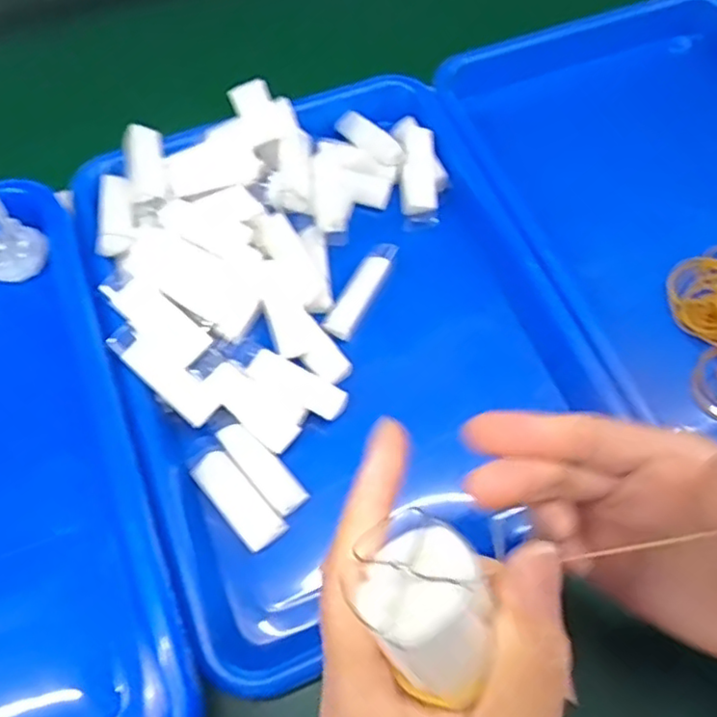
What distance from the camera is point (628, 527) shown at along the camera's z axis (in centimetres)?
25.4

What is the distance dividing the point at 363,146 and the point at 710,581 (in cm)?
31.8

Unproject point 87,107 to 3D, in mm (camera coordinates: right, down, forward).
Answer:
(-555, -513, 1311)

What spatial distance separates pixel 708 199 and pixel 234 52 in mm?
1149

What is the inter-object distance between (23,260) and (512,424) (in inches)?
11.67

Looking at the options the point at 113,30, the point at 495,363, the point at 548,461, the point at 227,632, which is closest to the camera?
the point at 548,461

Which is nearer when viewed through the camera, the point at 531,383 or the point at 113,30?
the point at 531,383

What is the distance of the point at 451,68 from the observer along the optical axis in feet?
1.425

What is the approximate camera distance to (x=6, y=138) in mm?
1272

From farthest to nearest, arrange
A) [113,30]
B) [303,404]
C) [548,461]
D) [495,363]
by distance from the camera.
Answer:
1. [113,30]
2. [495,363]
3. [303,404]
4. [548,461]

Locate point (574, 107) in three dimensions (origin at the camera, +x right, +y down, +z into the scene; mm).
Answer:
(162, -188, 481)

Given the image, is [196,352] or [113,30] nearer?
[196,352]

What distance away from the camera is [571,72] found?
47.3 centimetres

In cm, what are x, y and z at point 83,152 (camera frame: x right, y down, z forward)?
(-57.2, -42.8, 133.3)

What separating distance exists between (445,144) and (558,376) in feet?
0.554

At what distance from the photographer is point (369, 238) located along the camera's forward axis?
1.374 ft

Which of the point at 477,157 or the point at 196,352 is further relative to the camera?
the point at 477,157

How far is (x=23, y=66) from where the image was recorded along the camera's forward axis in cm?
121.8

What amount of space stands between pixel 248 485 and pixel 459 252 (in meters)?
0.194

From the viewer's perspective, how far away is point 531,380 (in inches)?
15.10

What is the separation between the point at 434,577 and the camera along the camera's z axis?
168mm

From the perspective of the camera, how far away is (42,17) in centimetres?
117.8

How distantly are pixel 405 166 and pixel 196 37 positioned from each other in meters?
1.070
